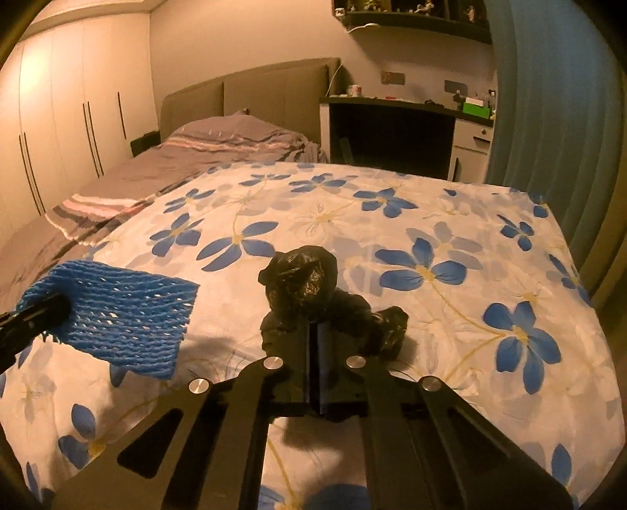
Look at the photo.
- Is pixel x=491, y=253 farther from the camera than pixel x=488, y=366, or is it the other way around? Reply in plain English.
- Pixel x=491, y=253, I'd say.
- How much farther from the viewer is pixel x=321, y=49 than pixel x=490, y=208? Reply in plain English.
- 0.95 metres behind.
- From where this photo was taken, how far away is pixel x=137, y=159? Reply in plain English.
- Around 1.41 metres.
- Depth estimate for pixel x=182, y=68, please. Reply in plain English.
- Maybe 1.62 metres.
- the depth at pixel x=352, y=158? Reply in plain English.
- That's 1.48 metres.
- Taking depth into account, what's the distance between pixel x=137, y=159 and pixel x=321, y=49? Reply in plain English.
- Best guess: 1.61 metres.
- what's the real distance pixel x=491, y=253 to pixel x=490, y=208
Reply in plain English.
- Around 0.16 metres.
